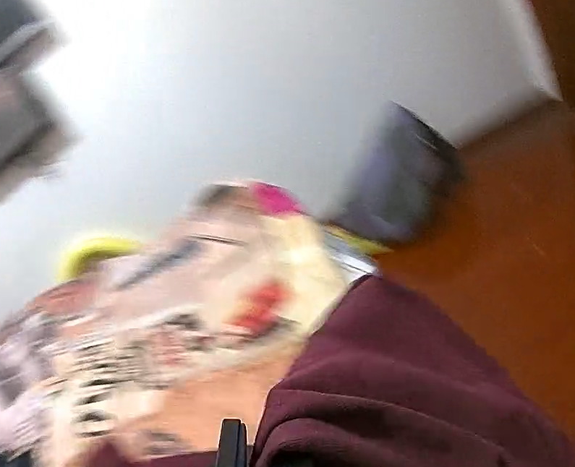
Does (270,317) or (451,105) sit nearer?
(270,317)

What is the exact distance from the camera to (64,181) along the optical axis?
56.97 inches

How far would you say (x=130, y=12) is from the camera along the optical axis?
1329 millimetres

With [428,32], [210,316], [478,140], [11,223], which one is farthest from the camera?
[478,140]

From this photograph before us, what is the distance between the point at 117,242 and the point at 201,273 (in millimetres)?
880

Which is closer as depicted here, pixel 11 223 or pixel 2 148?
pixel 2 148

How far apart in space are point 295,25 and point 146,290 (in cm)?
115.3

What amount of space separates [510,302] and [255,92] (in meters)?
1.073

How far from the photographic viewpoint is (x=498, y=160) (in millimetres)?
1647

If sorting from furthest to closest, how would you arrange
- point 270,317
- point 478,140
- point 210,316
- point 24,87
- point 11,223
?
point 478,140 → point 11,223 → point 24,87 → point 210,316 → point 270,317

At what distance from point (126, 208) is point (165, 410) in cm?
125.8

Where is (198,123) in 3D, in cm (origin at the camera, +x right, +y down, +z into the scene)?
(-30.3, -39.6, 152.4)

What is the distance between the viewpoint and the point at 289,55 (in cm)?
152.8

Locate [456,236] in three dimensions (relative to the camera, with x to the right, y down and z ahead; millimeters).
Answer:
(545, -7, 1376)

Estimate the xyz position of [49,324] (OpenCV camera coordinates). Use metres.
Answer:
(-0.488, 0.170, 0.811)

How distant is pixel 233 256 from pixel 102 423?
413 mm

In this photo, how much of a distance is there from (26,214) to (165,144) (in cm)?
57.0

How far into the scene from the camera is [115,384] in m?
0.506

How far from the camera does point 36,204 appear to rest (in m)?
1.438

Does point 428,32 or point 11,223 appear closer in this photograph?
point 11,223

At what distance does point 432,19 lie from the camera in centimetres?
160.8

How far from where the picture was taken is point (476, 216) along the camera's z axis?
142.0 centimetres

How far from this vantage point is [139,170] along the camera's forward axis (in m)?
1.518
